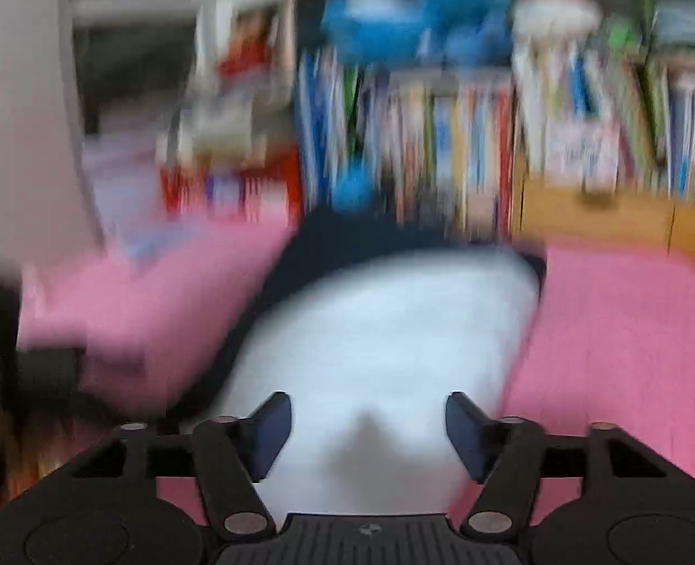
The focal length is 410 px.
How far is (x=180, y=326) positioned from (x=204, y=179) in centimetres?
44.7

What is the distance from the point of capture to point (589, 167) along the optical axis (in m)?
0.507

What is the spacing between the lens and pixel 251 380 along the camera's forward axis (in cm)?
28.0

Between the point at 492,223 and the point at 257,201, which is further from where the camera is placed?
the point at 257,201

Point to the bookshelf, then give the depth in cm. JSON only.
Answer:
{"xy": [472, 142], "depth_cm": 60.8}

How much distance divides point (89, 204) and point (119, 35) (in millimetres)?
378

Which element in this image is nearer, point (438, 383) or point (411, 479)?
point (411, 479)

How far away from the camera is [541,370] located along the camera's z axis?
1.018 feet

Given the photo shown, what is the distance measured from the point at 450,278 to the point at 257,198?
0.516 m

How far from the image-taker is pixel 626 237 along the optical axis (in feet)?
1.652

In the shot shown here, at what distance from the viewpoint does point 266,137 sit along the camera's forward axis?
0.649 meters

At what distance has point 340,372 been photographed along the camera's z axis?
0.901 ft

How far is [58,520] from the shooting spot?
0.151ft

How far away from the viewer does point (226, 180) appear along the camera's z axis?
30.36 inches

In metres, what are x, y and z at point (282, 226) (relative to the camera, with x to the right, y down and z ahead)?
(-0.114, -0.098, 0.725)

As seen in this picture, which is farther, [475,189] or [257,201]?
[257,201]

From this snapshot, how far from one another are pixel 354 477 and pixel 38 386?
22.7 cm

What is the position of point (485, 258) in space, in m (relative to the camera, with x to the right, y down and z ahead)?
(0.126, -0.023, 0.368)
